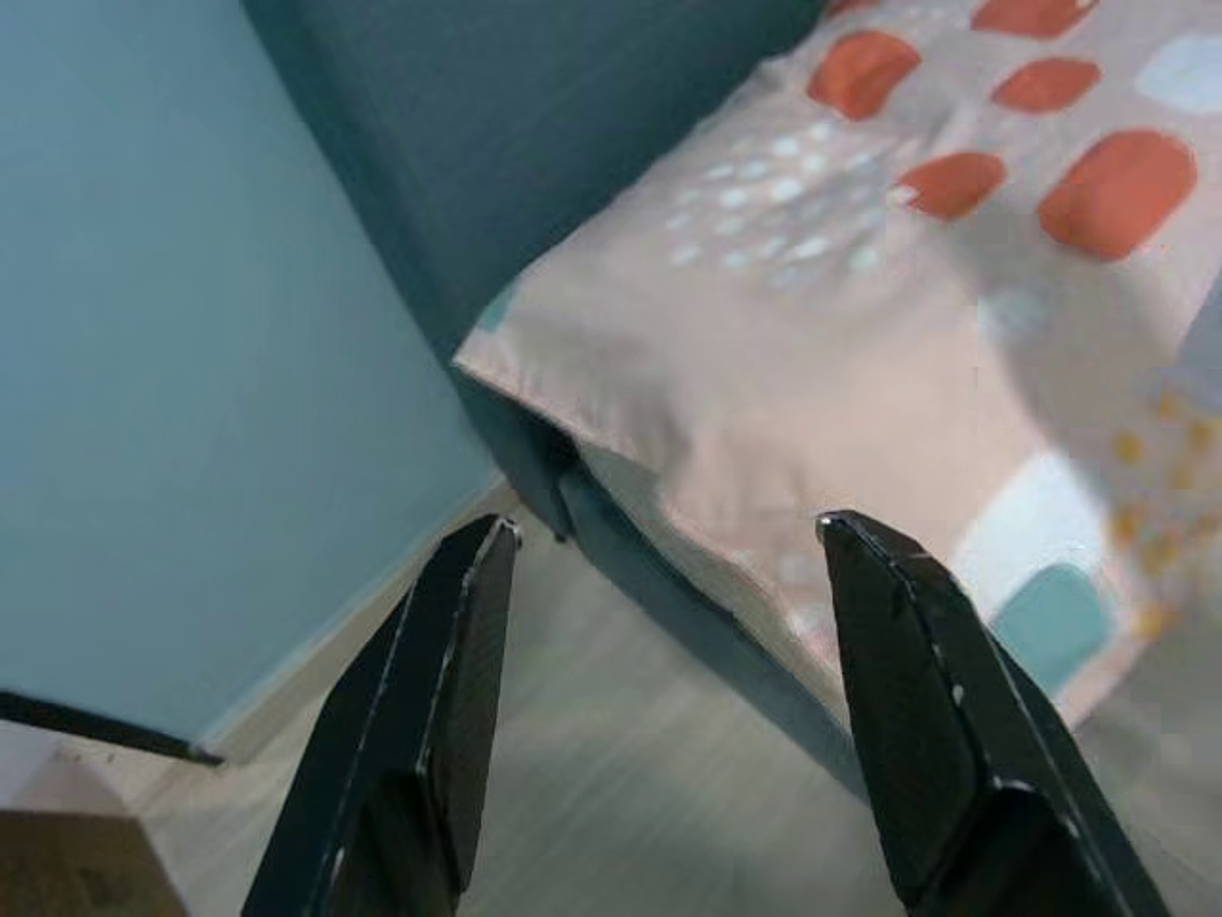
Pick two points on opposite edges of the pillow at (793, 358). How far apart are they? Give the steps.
Physical size ≈ 35.7 cm
Edges: (459, 358), (1173, 358)
Size in pixels = 1173 - 459 = 714 px
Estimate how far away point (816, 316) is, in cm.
34.6
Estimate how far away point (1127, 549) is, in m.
0.298
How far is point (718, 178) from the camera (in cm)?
42.9
